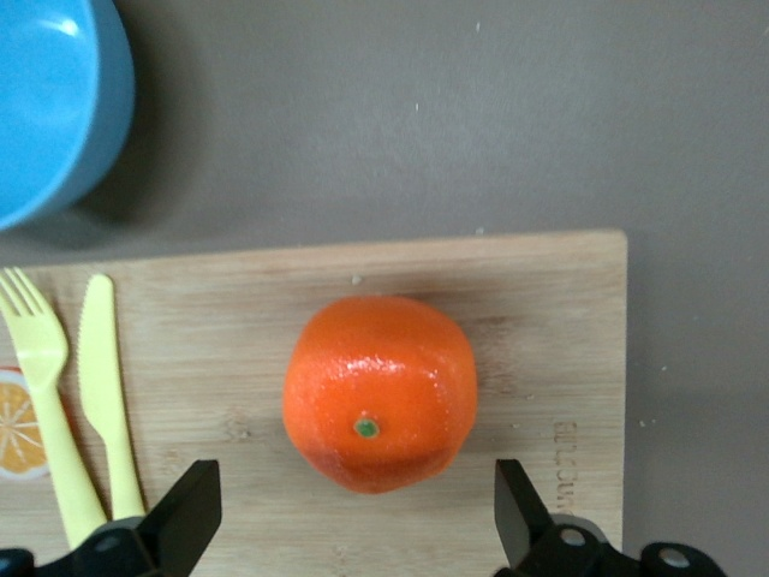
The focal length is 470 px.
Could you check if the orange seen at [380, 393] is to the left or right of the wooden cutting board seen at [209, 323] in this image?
right
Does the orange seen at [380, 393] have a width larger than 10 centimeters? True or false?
false
